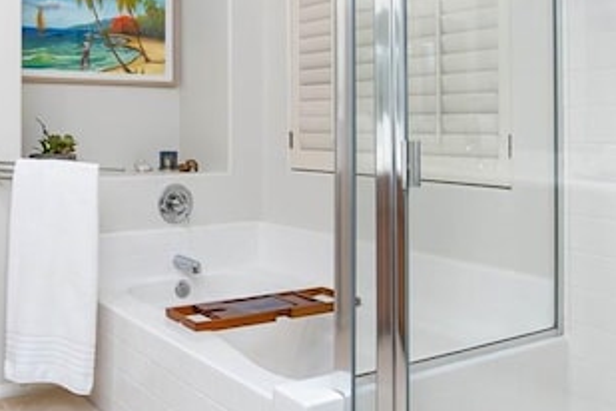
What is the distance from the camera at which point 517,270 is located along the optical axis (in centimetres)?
236

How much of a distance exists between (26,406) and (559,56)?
2.19 metres

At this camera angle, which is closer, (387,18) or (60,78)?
(387,18)

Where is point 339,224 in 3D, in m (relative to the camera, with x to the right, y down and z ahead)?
(0.07, 0.04, 1.90)

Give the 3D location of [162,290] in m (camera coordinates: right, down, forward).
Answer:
(-0.60, 0.35, 3.08)

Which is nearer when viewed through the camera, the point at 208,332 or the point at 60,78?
the point at 208,332

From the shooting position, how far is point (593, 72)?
87.0 inches

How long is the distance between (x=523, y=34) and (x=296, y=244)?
1.43 m

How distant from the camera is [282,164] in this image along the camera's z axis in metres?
3.41

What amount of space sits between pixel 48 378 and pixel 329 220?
50.5 inches

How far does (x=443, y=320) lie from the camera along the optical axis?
6.67ft

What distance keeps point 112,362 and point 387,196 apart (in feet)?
4.48

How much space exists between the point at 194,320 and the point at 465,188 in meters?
0.94

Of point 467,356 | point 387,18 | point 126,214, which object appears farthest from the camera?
point 126,214

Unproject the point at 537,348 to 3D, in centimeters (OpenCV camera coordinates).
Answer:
(62, 39, 228)

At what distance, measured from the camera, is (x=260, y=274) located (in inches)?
134

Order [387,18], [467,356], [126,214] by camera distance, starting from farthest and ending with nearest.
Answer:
[126,214], [467,356], [387,18]

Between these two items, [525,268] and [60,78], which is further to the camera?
[60,78]

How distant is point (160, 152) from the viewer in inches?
143

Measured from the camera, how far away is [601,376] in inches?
88.7

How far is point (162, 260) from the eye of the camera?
10.5 ft

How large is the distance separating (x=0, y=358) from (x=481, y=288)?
5.95 ft

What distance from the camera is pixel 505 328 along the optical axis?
2.29 metres
